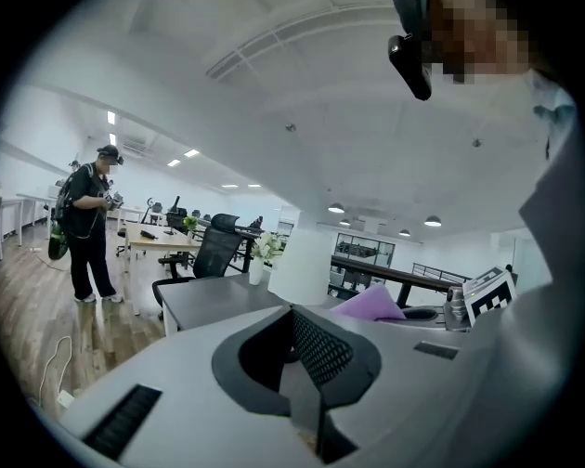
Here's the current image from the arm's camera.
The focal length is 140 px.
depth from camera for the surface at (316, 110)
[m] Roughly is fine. 2.18 m
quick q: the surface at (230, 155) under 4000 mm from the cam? yep
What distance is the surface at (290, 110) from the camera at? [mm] 2264 mm
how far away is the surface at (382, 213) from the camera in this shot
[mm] 5611 mm
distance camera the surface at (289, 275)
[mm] 321 mm
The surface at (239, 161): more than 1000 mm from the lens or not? yep
